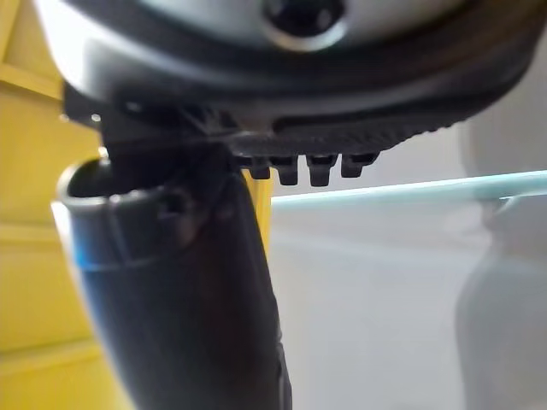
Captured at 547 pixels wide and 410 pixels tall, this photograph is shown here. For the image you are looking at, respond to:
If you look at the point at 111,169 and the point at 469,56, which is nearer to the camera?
the point at 111,169

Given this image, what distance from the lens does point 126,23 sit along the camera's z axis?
7.1 cm

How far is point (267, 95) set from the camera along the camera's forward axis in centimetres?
7.4

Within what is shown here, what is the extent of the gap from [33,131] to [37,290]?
79mm

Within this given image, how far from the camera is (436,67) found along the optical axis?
3.04 inches

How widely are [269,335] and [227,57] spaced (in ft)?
0.249

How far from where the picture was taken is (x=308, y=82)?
63 millimetres

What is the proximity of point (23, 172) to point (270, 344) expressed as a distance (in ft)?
0.451

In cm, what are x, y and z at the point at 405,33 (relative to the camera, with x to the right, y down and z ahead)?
(3.7, -5.2, 7.6)

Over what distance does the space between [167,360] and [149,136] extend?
0.044 m

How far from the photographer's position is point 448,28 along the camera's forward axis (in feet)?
0.250

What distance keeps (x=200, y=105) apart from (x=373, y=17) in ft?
0.172

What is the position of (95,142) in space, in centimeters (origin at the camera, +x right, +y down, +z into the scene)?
(-13.1, -4.8, 18.6)

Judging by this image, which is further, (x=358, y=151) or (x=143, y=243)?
(x=358, y=151)

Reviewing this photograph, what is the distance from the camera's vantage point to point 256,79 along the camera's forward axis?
7.5 cm

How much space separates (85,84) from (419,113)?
0.078m

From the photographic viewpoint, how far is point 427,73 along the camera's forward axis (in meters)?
0.076

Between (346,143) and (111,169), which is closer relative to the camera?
(111,169)

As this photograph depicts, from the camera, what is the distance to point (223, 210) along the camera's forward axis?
1.89 inches

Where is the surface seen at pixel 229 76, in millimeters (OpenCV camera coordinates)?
(-14, -39, 76)

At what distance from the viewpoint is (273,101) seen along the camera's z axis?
0.237 feet
